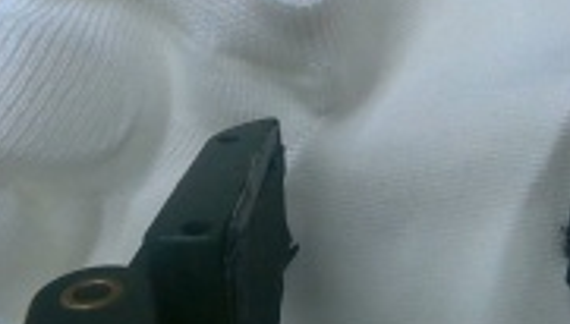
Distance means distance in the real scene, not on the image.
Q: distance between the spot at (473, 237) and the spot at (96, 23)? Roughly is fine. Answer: 58 millimetres
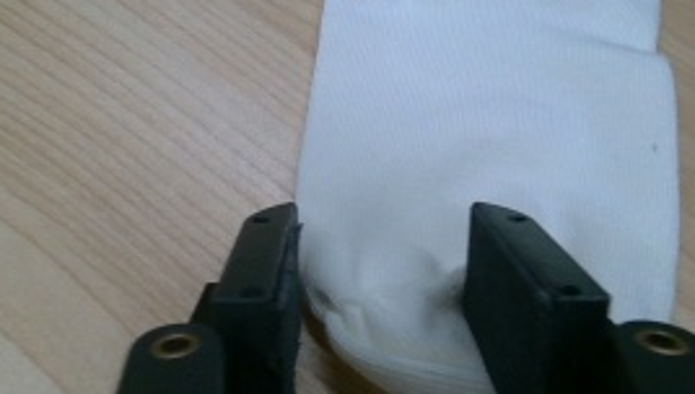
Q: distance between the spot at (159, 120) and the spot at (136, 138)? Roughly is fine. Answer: 7 millimetres
